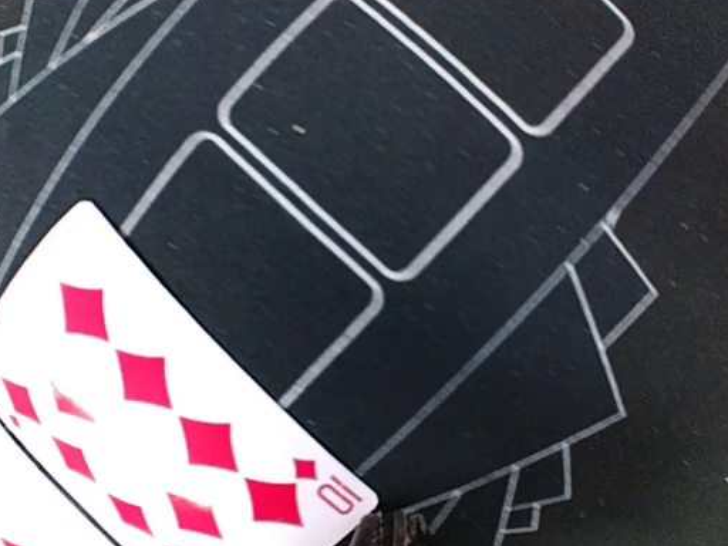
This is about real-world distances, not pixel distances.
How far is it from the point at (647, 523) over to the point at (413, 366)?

7.2 centimeters.

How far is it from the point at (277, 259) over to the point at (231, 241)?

0.9 centimeters.

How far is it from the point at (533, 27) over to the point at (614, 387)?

7.0 centimeters.

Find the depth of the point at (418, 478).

8.9 centimeters.

